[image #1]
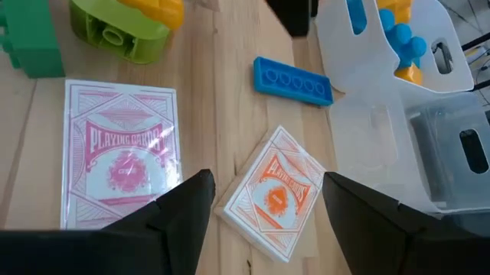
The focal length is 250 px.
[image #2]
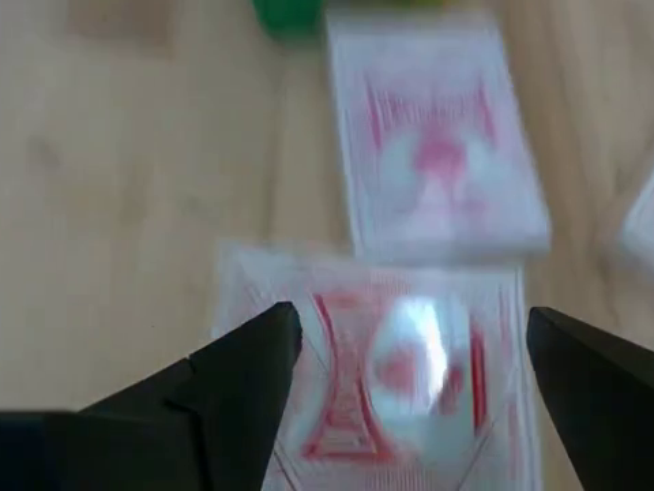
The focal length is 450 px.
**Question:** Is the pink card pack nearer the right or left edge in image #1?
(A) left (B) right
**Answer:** A

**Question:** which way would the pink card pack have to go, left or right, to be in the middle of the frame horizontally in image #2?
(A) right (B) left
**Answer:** B

